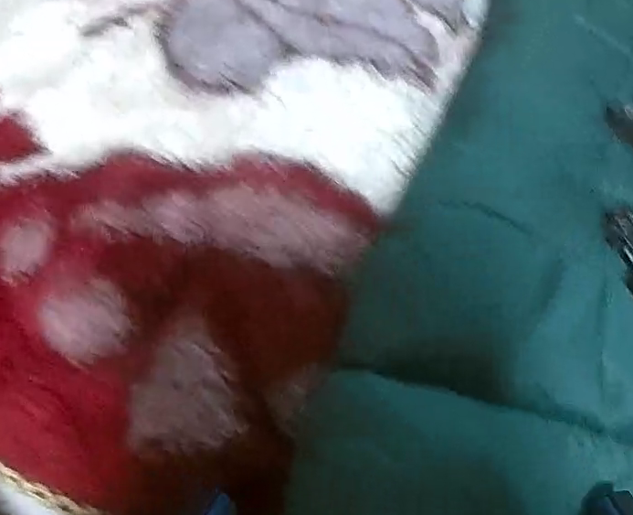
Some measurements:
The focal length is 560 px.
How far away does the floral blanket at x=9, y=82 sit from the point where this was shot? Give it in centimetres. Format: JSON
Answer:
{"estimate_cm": 14.9}
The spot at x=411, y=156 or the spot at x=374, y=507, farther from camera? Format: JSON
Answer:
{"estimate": "spot at x=411, y=156"}
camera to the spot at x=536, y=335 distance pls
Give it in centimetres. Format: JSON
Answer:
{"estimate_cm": 10.8}
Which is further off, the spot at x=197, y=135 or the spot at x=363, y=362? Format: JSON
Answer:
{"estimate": "spot at x=197, y=135"}
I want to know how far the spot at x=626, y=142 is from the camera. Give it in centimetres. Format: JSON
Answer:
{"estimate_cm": 14.3}
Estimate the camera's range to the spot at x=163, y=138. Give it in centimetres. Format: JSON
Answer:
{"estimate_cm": 14.4}
